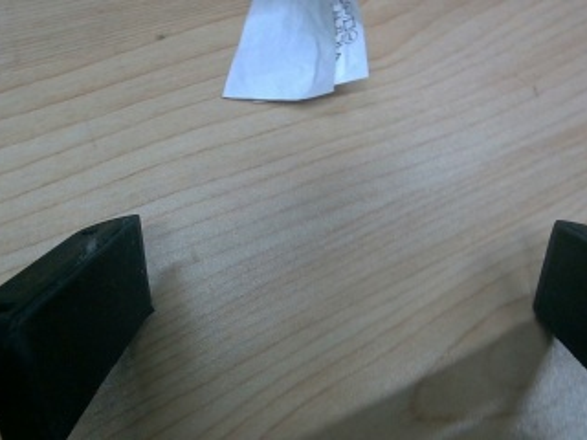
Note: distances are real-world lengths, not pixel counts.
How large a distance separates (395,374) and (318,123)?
7.2 cm

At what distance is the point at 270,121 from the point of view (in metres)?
0.12

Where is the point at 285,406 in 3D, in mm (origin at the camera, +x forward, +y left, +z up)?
(87, 2, -41)

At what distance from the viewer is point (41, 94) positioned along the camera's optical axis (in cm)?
12.5

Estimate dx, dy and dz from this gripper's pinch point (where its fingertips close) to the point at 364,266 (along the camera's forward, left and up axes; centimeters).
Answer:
(-1.2, -0.5, -0.5)

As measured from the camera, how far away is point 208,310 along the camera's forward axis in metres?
0.10

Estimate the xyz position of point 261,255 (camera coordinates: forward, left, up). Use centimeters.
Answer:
(10.2, 0.8, -0.9)

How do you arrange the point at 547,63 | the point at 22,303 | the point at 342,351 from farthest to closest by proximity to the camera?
the point at 547,63
the point at 342,351
the point at 22,303

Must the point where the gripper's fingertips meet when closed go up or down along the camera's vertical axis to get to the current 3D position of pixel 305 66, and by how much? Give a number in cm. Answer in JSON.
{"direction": "up", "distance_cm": 5.5}

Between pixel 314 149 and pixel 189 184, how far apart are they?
0.04 m

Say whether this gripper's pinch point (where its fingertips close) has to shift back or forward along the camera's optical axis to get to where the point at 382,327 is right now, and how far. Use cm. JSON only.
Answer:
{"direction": "back", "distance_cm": 1.9}

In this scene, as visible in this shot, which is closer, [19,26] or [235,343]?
[235,343]

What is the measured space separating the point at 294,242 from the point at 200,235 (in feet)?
0.08

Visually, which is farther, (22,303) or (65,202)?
(65,202)

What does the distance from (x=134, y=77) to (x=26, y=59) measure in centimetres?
3.8

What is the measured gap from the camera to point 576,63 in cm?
12.5

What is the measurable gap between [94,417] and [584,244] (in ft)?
0.35

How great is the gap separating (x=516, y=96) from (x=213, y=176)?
9.5 cm

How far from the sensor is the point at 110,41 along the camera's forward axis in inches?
5.29

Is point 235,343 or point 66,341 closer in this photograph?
point 66,341

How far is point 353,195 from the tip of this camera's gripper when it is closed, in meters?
0.01

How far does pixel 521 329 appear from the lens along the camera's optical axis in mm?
93

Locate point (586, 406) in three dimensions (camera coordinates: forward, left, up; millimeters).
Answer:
(85, -65, -41)

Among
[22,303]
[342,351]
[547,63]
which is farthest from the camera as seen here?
[547,63]

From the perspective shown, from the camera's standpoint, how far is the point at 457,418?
0.280 ft

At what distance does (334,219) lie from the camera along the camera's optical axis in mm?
105

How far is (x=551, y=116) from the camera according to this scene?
0.384 feet
